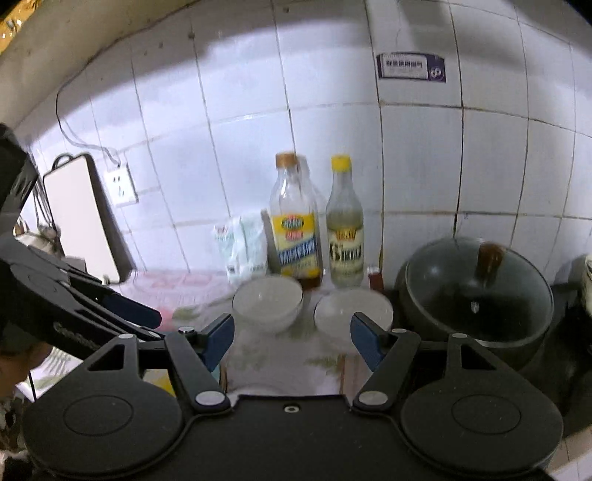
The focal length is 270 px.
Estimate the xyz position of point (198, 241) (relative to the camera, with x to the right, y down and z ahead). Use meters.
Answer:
(-0.213, -0.036, 0.608)

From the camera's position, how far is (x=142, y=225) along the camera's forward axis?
0.613 m

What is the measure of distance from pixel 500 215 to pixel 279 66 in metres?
0.507

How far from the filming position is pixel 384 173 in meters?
0.452

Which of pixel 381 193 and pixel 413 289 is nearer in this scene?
pixel 413 289

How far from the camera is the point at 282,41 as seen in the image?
351 millimetres

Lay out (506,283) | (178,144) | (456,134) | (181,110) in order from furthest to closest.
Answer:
(178,144) → (181,110) → (456,134) → (506,283)

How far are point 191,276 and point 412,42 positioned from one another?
0.681m

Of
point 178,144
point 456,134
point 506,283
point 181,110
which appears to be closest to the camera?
point 506,283

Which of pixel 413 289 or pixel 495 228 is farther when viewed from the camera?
pixel 495 228

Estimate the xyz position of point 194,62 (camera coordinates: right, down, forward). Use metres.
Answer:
(-0.177, -0.354, 0.385)

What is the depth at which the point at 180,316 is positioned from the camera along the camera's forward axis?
1.712 feet

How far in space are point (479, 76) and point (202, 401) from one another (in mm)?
547

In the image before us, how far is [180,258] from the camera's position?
2.124 feet

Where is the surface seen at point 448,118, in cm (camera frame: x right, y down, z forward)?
(26.8, -23.7, 36.9)

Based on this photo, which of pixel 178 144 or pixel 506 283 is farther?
pixel 178 144

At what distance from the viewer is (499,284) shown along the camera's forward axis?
0.984 ft

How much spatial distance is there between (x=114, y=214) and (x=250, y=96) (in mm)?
471

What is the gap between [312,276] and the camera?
20.80 inches

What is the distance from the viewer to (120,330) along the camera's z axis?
0.377ft

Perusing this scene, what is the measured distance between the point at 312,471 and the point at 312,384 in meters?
0.358

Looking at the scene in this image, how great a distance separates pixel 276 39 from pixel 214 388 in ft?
1.600

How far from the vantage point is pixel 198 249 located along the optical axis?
0.621 metres
